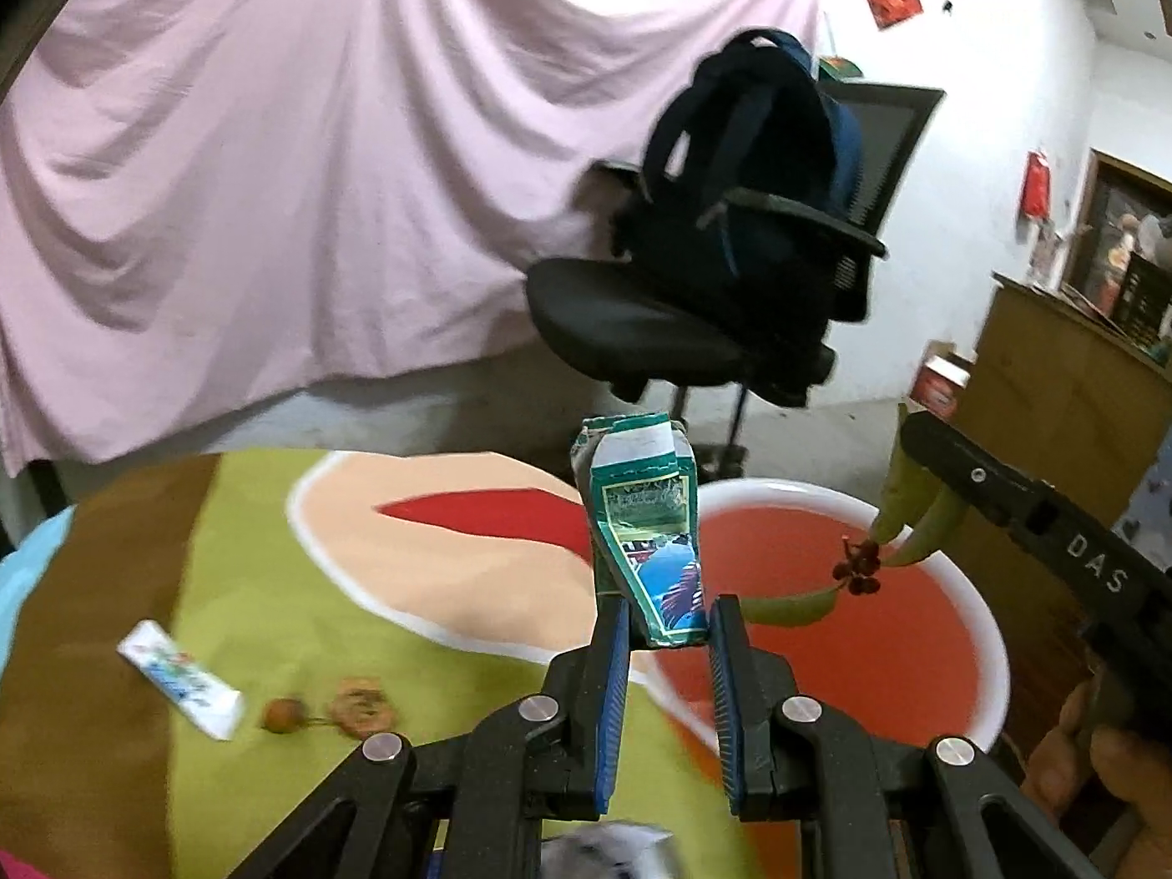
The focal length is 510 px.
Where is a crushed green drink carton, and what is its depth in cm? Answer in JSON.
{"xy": [640, 535], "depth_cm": 13.0}
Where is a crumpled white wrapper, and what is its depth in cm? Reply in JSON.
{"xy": [611, 861], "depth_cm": 10.3}
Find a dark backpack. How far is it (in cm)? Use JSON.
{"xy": [775, 140], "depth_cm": 55.0}
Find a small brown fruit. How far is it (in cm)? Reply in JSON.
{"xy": [281, 714], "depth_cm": 13.5}
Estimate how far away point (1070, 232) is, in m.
2.43
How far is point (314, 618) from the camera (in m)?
0.18
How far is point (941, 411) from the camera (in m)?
2.10
